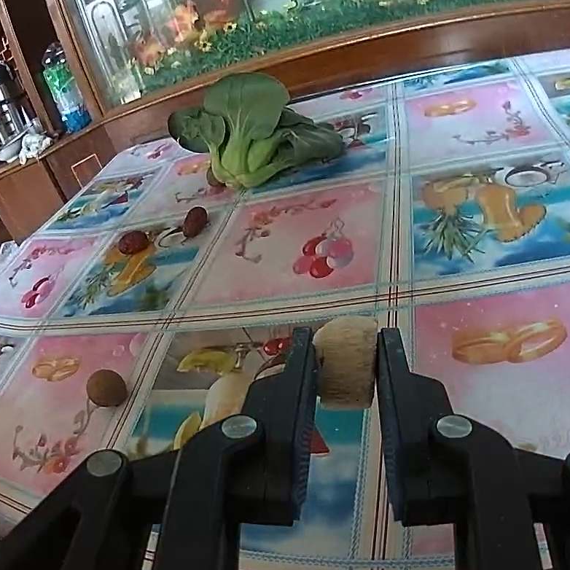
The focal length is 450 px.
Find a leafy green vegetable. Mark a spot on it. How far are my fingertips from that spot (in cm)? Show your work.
Where the fingertips would meet: pixel (349, 347), depth ≈ 12.9 cm
Leafy green vegetable: pixel (251, 137), depth ≈ 38.8 cm
Forward = object depth − fingertip depth = 38.8 − 12.9 = 25.9 cm
Right of the fingertips ≈ -8.5 cm
Down from the fingertips ≈ -11.3 cm
Distance = √(forward² + right² + down²) = √(25.9² + (-8.5)² + (-11.3)²) = 29.5 cm
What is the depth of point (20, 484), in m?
0.172
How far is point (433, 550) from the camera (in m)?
0.122
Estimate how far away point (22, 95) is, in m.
1.422
